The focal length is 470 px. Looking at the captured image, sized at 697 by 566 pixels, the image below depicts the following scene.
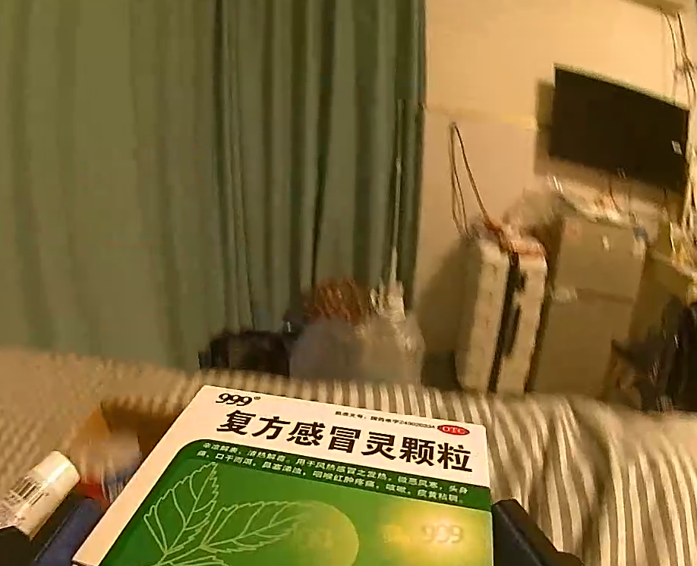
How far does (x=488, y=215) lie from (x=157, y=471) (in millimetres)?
2080

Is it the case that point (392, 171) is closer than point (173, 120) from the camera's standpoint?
No

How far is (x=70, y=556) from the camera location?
7.5 centimetres

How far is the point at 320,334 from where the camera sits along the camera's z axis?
1859 millimetres

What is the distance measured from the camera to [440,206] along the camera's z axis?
6.779 ft

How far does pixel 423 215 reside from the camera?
2.094 meters

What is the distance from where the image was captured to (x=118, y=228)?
1.270m

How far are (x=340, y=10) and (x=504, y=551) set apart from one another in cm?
227.9

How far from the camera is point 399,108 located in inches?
80.51

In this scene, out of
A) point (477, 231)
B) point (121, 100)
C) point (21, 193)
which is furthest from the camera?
point (477, 231)

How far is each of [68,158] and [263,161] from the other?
1165 millimetres

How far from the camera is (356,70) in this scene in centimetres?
205.6

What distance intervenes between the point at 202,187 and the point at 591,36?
1933 mm

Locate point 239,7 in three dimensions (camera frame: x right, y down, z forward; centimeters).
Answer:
(-46.7, -135.9, 194.7)

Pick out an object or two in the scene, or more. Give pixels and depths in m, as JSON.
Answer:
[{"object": "green medicine carton", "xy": [310, 540], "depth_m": 0.086}]

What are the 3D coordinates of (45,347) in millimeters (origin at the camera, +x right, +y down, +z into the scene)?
(-738, 134, 968)

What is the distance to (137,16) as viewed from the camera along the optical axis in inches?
50.11

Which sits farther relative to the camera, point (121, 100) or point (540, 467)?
point (121, 100)
